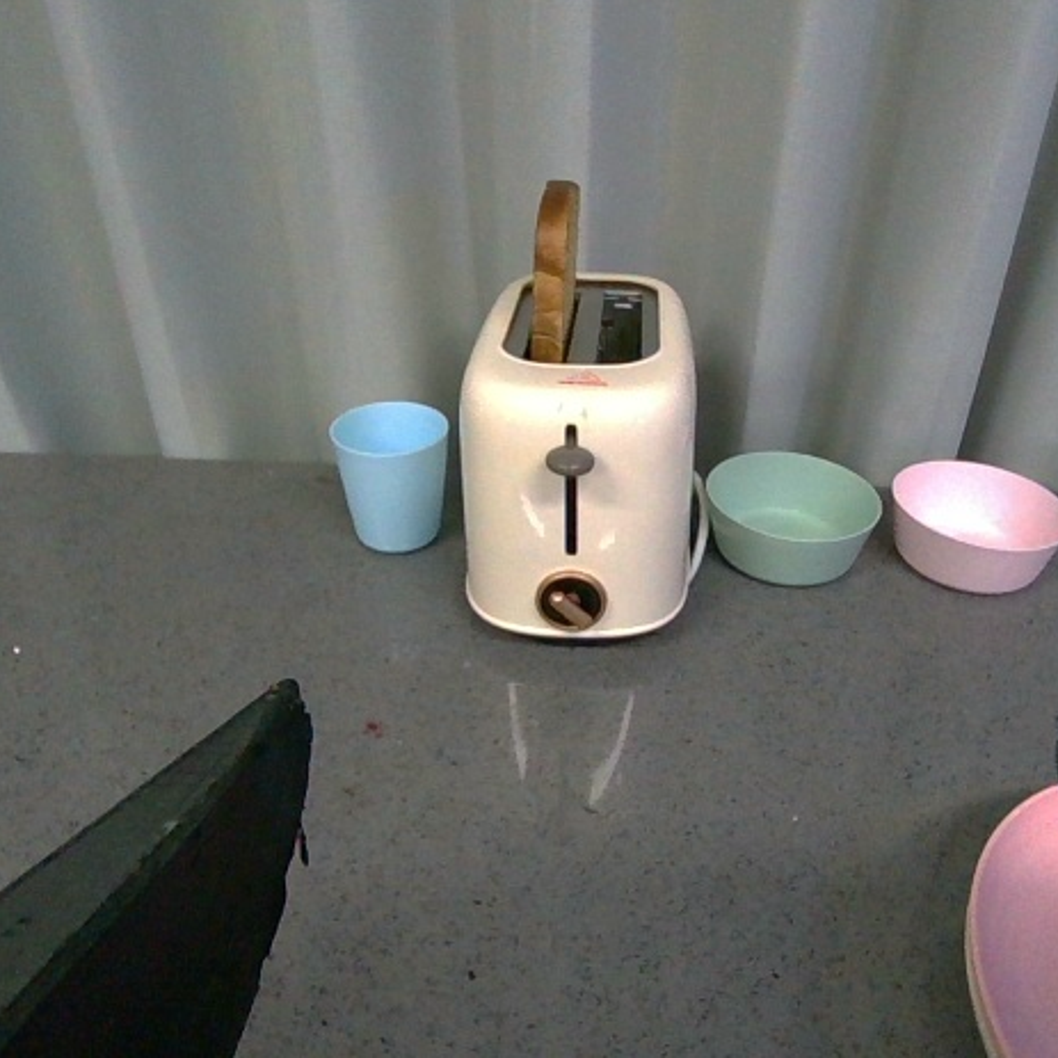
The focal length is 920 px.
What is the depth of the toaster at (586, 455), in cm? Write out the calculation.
True size ~ 12.4 cm
Edge pixels: (463, 461), (694, 451)
Apparent size = sqrt((694 - 463)**2 + (461 - 451)**2) = 231 px
Distance from the camera = focal length * true size / apparent size = 920 * 12.4 / 231 = 49.4 cm
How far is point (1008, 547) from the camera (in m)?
0.64
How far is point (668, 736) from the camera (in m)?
0.49
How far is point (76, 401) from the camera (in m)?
0.74
